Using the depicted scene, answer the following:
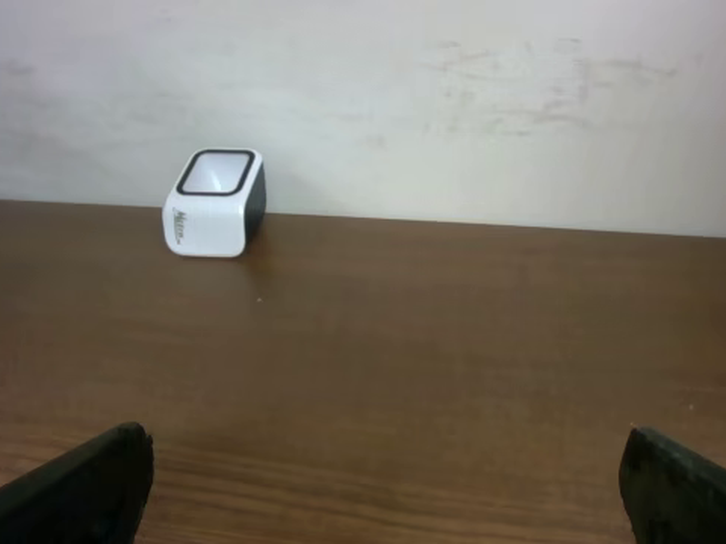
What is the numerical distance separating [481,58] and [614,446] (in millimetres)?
413

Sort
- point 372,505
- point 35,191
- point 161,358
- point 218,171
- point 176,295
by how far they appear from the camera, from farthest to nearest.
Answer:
point 35,191
point 218,171
point 176,295
point 161,358
point 372,505

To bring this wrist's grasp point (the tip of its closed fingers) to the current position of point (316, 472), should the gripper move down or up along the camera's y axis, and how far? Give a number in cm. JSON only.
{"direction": "down", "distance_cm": 8.6}

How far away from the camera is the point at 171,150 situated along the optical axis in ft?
2.12

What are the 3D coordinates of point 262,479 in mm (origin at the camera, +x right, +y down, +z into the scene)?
(-59, 123, 293)

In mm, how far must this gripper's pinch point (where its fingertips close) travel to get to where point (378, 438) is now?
233

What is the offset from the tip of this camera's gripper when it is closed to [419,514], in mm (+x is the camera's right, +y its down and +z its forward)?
(27, 99, 174)

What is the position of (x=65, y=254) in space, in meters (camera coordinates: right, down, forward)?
(-0.335, -0.020, 0.565)

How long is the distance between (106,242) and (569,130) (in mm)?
556

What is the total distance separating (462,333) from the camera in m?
0.42

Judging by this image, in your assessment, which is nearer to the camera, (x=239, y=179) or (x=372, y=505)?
(x=372, y=505)

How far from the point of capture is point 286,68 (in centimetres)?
57.1

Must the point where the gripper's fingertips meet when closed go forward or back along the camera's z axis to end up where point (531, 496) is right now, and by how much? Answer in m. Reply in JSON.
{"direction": "forward", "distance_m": 0.181}

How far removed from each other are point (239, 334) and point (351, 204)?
0.904ft

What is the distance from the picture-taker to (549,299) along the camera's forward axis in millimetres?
460

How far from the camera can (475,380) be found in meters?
0.36

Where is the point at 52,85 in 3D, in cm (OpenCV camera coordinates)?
(-39.2, -23.6, 63.2)

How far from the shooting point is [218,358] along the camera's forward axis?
1.294 feet

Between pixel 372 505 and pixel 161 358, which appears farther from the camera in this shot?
pixel 161 358

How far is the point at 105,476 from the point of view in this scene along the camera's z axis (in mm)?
82

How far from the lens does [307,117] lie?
1.951 ft

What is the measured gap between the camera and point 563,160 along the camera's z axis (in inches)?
22.32

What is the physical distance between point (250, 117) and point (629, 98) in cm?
43.9

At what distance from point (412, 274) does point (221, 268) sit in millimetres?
202

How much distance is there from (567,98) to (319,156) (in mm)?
297

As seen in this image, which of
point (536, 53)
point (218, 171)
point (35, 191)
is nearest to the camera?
point (536, 53)

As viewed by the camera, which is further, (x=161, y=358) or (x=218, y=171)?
(x=218, y=171)
